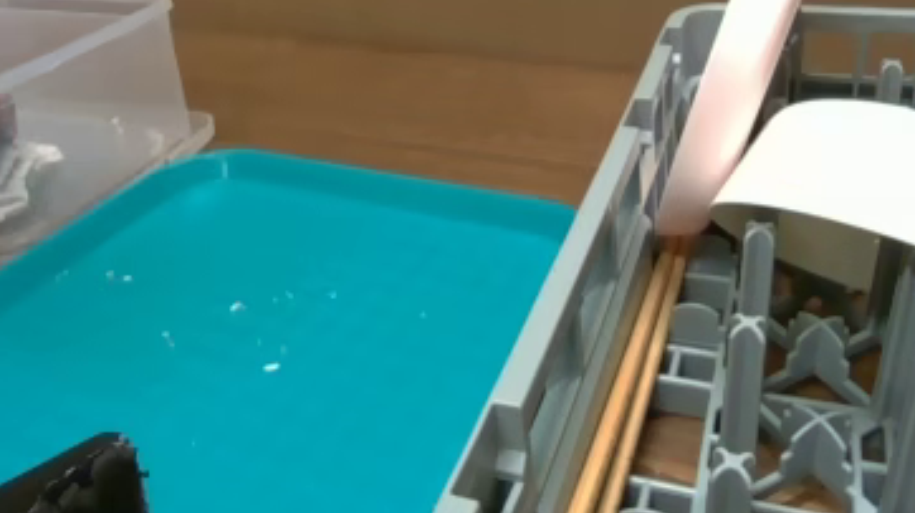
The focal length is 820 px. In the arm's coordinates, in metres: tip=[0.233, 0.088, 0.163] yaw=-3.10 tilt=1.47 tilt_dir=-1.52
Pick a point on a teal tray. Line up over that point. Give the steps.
Teal tray: at (266, 319)
Going straight down, the gripper lands: below the picture
Gap right in the picture ≈ -0.141 m
Gap up in the picture ≈ 0.245 m
Picture right, in the arm's axes = (cos(yaw), sin(yaw)) = (cos(-3.10), sin(-3.10)) = (-0.999, -0.042)
Picture up, in the arm's axes = (-sin(yaw), cos(yaw)) = (0.042, -0.999)
Move = gap right × picture right + gap up × picture up = -0.141 × (-0.999, -0.042) + 0.245 × (0.042, -0.999) = (0.151, -0.239) m
Target = tip + move = (0.233, 0.088) + (0.151, -0.239) = (0.384, -0.151) m
Length of the move = √(0.151² + (-0.239)²) = 0.283 m
Already lined up (within 0.02 m)? 0.283 ≥ 0.02, so no
